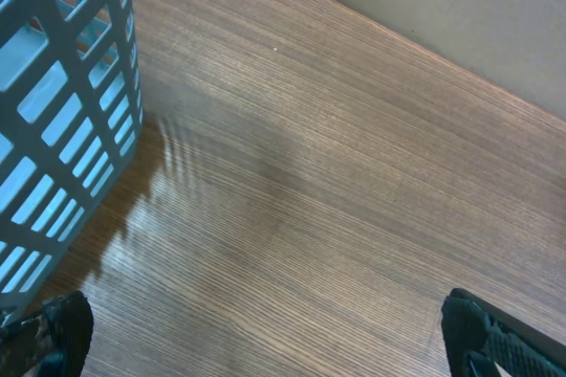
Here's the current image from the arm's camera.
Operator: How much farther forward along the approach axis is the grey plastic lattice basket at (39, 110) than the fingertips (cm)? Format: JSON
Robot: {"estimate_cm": 7.3}
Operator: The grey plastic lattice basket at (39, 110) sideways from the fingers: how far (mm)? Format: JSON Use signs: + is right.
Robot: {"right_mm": -98}
